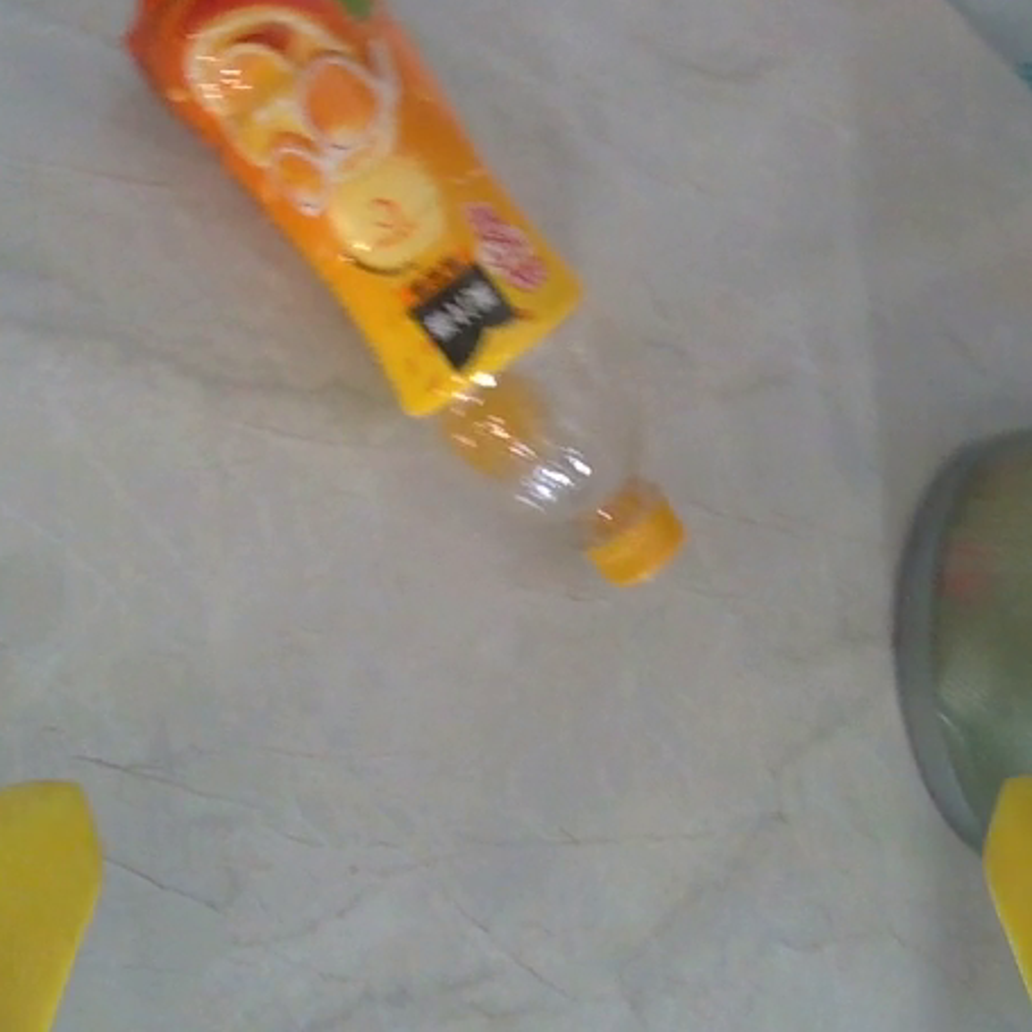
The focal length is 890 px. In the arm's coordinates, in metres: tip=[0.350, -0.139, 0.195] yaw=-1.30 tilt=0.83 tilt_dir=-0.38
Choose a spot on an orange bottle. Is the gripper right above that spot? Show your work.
Orange bottle: pixel (366, 171)
Where the gripper would land: (176, 722)
Offset right in the picture ≈ 0.024 m
Offset up in the picture ≈ 0.136 m
Picture right, in the arm's axes = (cos(yaw), sin(yaw)) = (cos(-1.30), sin(-1.30)) = (0.267, -0.964)
Picture up, in the arm's axes = (-sin(yaw), cos(yaw)) = (0.964, 0.267)
Move = offset right × picture right + offset up × picture up = 0.024 × (0.267, -0.964) + 0.136 × (0.964, 0.267) = (0.138, 0.013) m
Target = tip + move = (0.350, -0.139) + (0.138, 0.013) = (0.488, -0.126) m
Length of the move = √(0.138² + 0.013²) = 0.139 m
Lined up (within 0.02 m)? 0.139 ≥ 0.02, so no
